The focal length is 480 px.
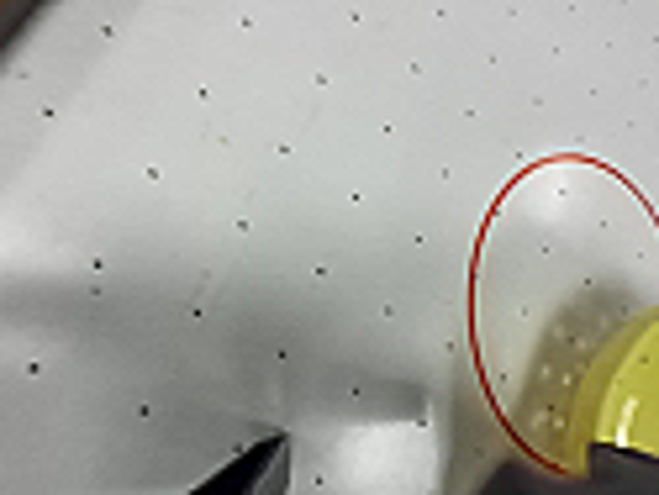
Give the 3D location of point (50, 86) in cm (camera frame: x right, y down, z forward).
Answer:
(-6.6, -3.8, 11.7)

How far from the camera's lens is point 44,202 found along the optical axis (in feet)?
0.373

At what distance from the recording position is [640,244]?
0.665 feet

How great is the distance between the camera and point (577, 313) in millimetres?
182

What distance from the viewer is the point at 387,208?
0.151 metres

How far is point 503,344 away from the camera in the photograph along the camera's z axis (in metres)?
0.165

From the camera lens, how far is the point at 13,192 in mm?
111

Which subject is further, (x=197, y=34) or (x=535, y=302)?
(x=535, y=302)

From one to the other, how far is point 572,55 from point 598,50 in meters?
0.018

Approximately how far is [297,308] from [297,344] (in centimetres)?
1.0

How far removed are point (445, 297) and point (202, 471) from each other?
0.088 m

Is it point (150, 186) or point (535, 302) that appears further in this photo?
point (535, 302)

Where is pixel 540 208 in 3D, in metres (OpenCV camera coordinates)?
(0.081, -0.015, 0.179)

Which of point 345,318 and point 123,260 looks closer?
point 123,260

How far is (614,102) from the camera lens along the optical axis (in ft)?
0.671

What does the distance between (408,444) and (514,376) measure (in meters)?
0.048

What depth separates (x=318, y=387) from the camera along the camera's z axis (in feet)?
0.446

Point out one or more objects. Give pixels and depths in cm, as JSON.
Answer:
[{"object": "thin red circle", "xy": [572, 292], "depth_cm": 18.2}]
